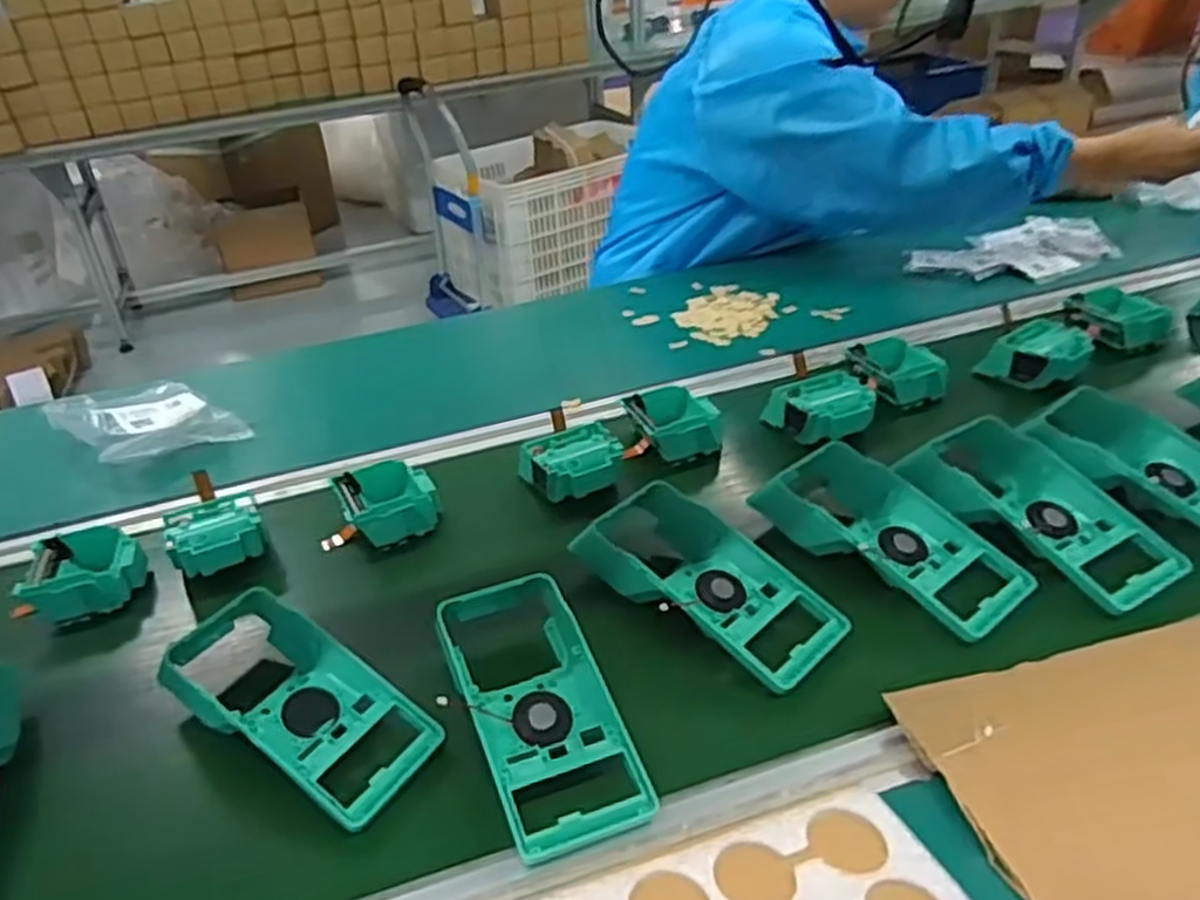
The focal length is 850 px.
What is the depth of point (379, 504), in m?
0.687
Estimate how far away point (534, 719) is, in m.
0.493
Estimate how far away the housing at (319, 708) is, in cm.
53.0
